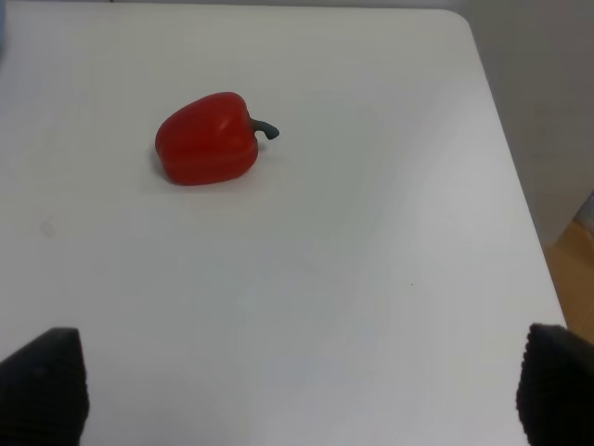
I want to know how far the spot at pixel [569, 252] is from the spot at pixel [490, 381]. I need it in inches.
About 47.4 inches.
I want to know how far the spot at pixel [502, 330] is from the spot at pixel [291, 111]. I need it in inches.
About 11.4 inches.
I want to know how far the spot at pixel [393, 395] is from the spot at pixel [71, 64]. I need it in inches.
About 18.7 inches.
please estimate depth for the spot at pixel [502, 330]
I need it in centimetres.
About 41.8 centimetres.
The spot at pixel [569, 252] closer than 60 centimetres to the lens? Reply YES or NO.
NO.
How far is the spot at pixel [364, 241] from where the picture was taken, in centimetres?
About 46.8 centimetres.
